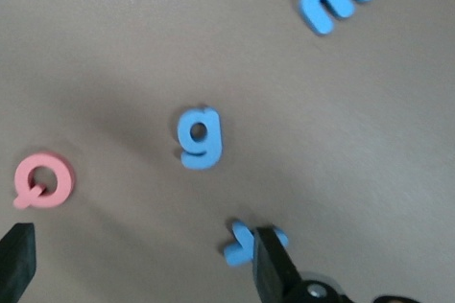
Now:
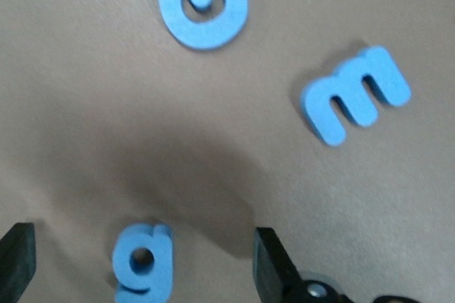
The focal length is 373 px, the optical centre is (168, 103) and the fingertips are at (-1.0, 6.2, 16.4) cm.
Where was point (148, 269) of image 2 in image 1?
[203, 137]
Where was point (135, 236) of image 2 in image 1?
[192, 114]
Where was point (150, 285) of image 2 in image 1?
[206, 149]
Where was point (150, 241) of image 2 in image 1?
[203, 117]
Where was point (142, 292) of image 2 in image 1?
[201, 155]
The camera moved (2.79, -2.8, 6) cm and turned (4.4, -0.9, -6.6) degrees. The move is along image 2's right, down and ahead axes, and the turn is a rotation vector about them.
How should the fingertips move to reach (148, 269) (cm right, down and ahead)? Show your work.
Same point in image 1: (203, 137)
Lens distortion: small
Corrected for the turn = (203, 137) rotated by (-4.4, 0.9, 6.6) degrees = (203, 170)
Parallax in y = 170 − 269 = -99 px
Pixels from centre = 170 − 103 = 67 px
Depth = (focal length × move down − pixels from centre × move ahead) ÷ parallax = (373 × (-2.8) − 67 × 6) ÷ (-99) = (-1044.4 − 402) ÷ (-99) = -1446.4 ÷ (-99) = 14.6 cm
Right of the camera = (x − centre x) × depth ÷ focal length = (148 − 168) × 14.6 ÷ 373 = -0.8 cm
Down from the camera = (y − centre y) × depth ÷ focal length = (269 − 103) × 14.6 ÷ 373 = 6.5 cm
From the fingertips = (right, down, depth) − fingertips = (-0.8, 6.5, 14.6) − (-1.0, 6.2, 16.4) = (0.2, 0.3, -1.8) cm
Between the fingers? yes
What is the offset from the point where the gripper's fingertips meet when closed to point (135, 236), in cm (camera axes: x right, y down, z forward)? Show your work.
Same point in image 1: (192, 114)
Lens distortion: small
Corrected for the turn = (192, 114) rotated by (-4.4, 0.9, 6.6) degrees = (195, 146)
Parallax in y = 146 − 236 = -90 px
Pixels from centre = 146 − 103 = 43 px
Depth = (focal length × move down − pixels from centre × move ahead) ÷ parallax = (373 × (-2.8) − 43 × 6) ÷ (-90) = (-1044.4 − 258) ÷ (-90) = -1302.4 ÷ (-90) = 14.5 cm
Right of the camera = (x − centre x) × depth ÷ focal length = (135 − 168) × 14.5 ÷ 373 = -1.3 cm
Down from the camera = (y − centre y) × depth ÷ focal length = (236 − 103) × 14.5 ÷ 373 = 5.2 cm
From the fingertips = (right, down, depth) − fingertips = (-1.3, 5.2, 14.5) − (-1.0, 6.2, 16.4) = (-0.3, -1.0, -1.9) cm
Between the fingers? maybe
